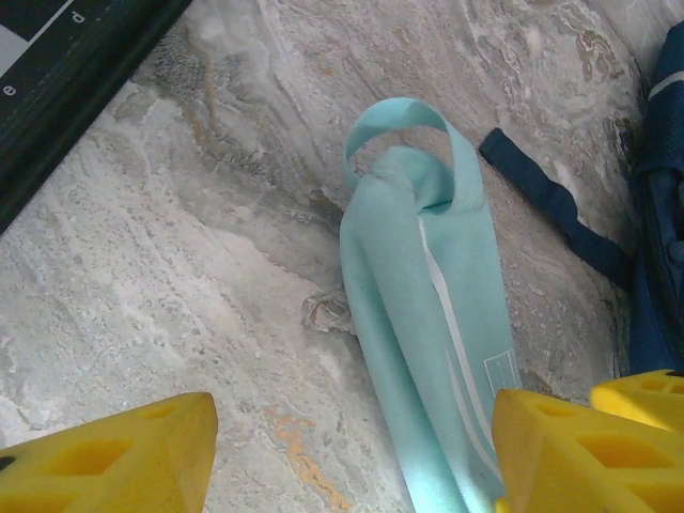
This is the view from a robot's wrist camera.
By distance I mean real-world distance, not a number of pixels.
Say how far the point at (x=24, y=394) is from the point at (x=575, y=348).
32.4 cm
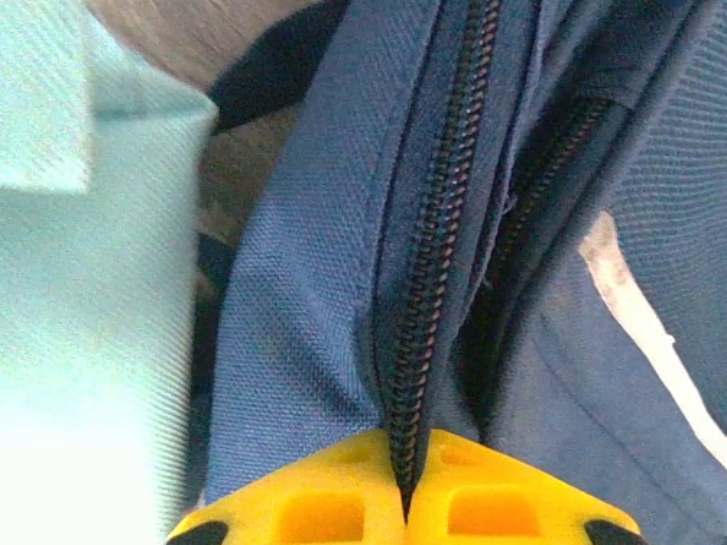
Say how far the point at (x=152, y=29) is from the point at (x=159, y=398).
8.4 cm
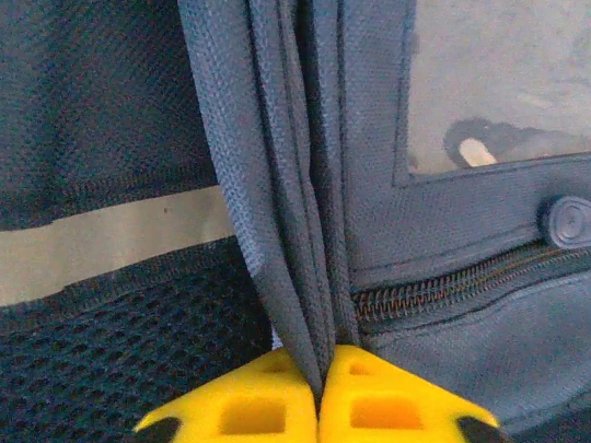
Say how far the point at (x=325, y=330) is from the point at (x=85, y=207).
5.8 cm
